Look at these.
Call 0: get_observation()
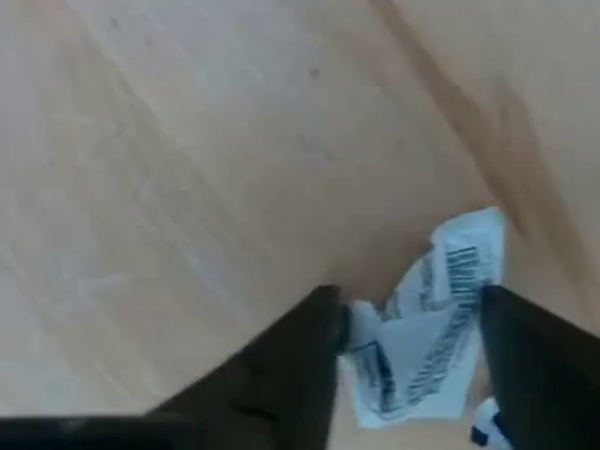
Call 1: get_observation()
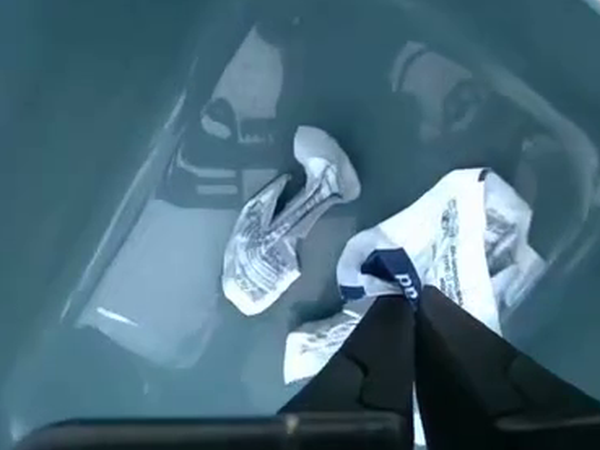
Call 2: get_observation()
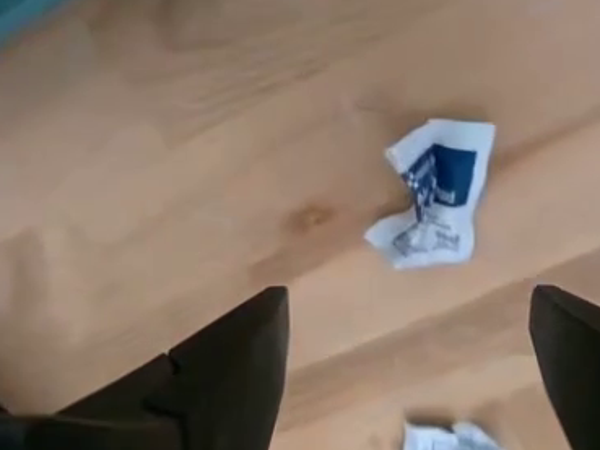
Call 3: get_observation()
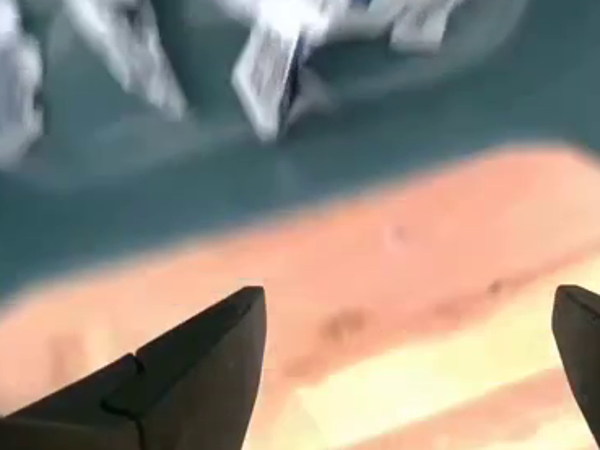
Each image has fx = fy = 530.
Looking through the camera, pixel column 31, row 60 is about 6.4 inches away.
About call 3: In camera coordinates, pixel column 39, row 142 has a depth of 6.8 inches.
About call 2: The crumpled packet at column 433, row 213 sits 6.3 inches from the camera.
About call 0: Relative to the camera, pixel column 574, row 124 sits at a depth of 3.6 inches.
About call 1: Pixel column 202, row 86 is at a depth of 5.2 inches.
